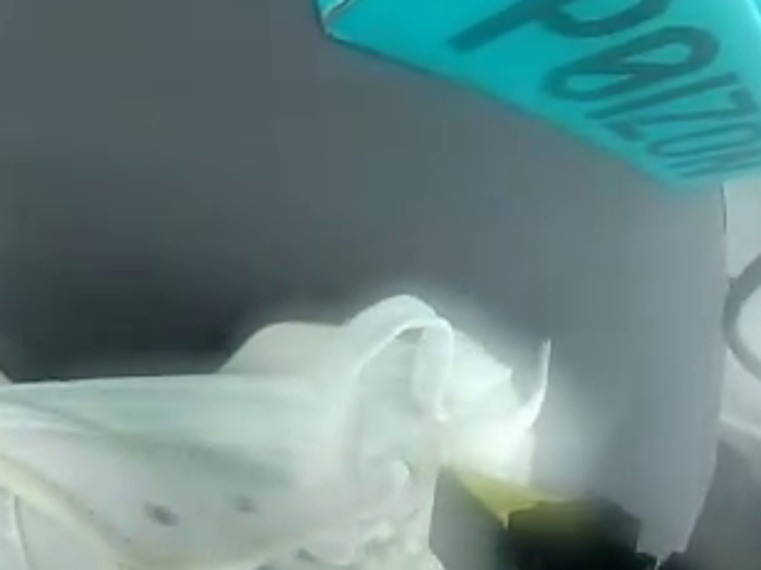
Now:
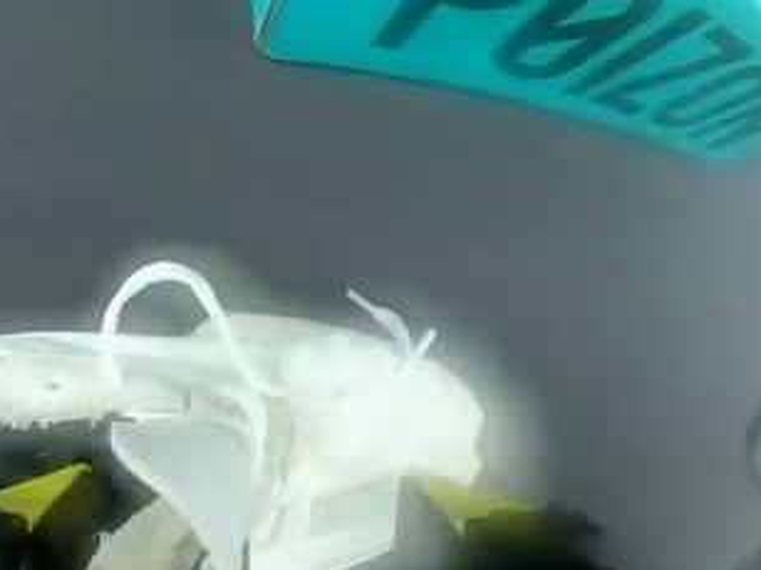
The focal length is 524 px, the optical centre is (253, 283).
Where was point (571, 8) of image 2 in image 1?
[638, 50]
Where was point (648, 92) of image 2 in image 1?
[655, 127]
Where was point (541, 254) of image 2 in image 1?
[550, 270]
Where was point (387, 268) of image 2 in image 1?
[430, 280]
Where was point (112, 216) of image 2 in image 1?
[152, 202]
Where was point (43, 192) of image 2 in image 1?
[64, 163]
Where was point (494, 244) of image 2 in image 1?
[516, 259]
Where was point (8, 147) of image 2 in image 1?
[19, 101]
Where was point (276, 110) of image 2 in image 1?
[333, 97]
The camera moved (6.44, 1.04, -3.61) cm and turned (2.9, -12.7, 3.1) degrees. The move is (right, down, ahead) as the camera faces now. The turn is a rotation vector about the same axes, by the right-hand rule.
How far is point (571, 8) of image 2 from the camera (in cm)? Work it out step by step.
Same point in image 1: (638, 50)
Lens distortion: too large to triangulate
Estimated depth ≈ 16.9 cm
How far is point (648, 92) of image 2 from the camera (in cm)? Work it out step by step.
Same point in image 1: (655, 127)
Lens distortion: too large to triangulate
Estimated depth ≈ 22.3 cm
